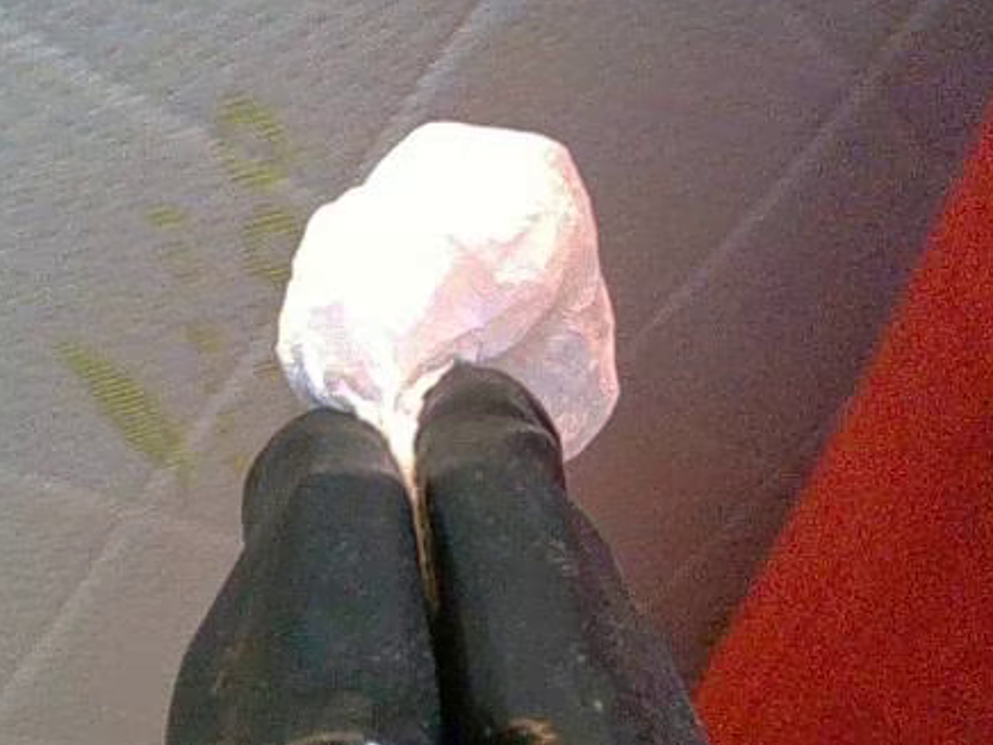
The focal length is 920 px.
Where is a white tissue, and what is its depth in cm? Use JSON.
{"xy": [454, 258], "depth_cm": 9.6}
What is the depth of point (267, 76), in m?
0.21
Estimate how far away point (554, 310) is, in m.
0.10
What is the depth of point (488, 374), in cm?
9.4
